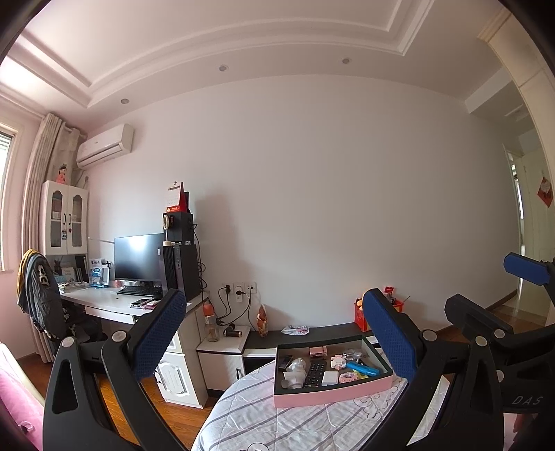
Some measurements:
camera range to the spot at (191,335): 1.11 meters
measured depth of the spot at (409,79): 1.46 meters
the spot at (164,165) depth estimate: 1.63 meters
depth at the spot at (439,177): 1.49 meters
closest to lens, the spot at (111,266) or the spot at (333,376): the spot at (333,376)
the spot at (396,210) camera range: 1.50 meters
